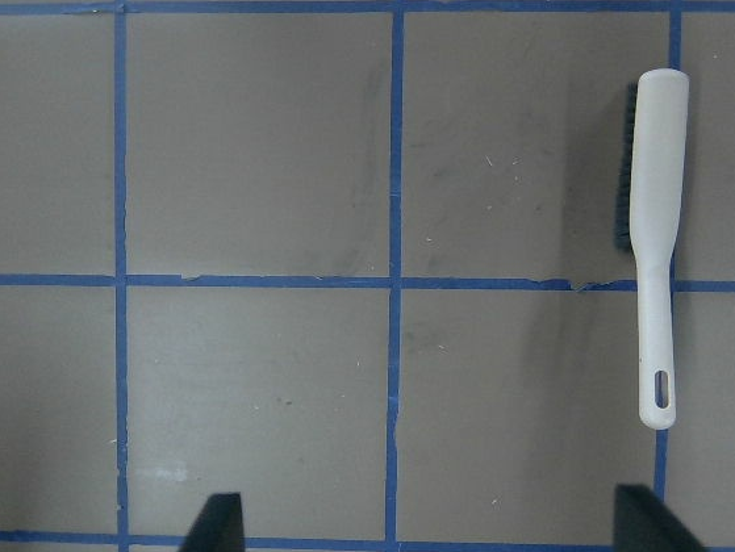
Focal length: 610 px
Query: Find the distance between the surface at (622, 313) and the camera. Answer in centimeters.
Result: 52.9
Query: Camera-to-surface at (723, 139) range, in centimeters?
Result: 51.7
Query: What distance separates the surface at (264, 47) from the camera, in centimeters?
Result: 53.1
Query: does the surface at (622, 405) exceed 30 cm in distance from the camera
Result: yes
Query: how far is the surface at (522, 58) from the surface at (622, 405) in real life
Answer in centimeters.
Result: 31.5
